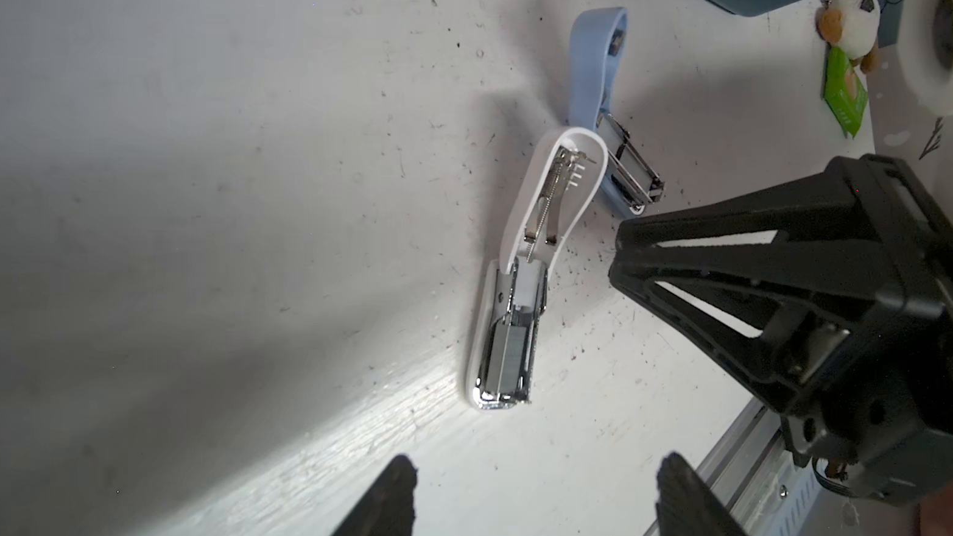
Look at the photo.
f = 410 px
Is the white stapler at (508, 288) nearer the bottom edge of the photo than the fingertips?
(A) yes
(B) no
B
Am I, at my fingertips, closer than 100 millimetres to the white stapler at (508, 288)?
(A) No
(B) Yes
B
